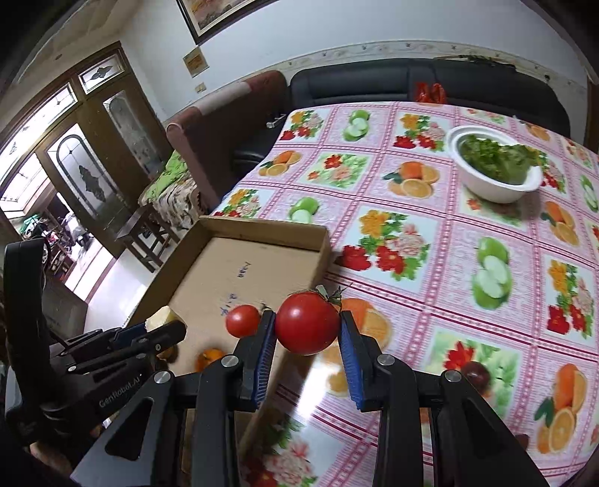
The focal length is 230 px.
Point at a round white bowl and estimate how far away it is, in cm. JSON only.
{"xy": [487, 188], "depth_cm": 19.9}
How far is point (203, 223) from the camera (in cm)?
31.5
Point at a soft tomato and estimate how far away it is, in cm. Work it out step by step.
Position in the image: (306, 325)
Edge pixels: (282, 303), (329, 344)
Size in the image = √((329 - 282)² + (344 - 303)²) = 62 px
True size ≈ 3.1 cm
Depth = focal length · true size / size in the image = 230 · 3.1 / 62 = 11.5 cm
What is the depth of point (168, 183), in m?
1.799
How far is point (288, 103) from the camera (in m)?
1.369
